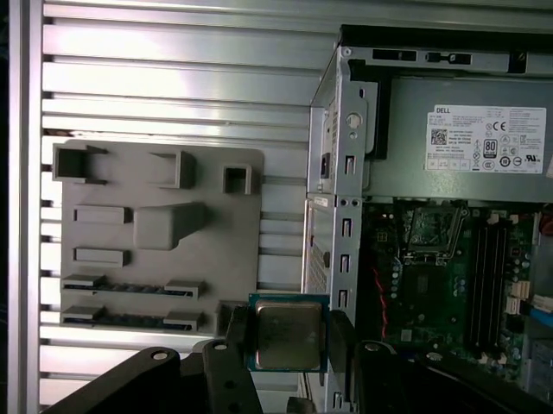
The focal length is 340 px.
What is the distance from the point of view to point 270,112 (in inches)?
14.71

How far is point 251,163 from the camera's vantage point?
14.68 inches

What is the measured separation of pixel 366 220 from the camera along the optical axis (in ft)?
1.195

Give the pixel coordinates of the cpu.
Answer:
[287, 330]

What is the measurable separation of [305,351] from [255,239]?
22.7cm

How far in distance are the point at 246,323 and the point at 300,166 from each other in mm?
259

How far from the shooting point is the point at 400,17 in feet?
1.197

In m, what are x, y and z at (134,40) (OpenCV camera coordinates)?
(-0.153, -0.189, 0.369)

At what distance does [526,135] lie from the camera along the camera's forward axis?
0.220 m

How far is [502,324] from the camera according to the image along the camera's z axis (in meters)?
0.372

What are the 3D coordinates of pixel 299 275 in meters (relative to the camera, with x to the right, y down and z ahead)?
(0.028, 0.069, 0.383)

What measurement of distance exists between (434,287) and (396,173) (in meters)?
0.206

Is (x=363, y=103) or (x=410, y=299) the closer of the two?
(x=363, y=103)

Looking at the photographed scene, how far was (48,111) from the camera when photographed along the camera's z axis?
37.6cm

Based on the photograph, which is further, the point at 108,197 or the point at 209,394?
the point at 108,197

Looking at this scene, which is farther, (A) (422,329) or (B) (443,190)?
(A) (422,329)

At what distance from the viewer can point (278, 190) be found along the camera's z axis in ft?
1.243

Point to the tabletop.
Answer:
(173, 96)

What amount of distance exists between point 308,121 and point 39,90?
0.297 m
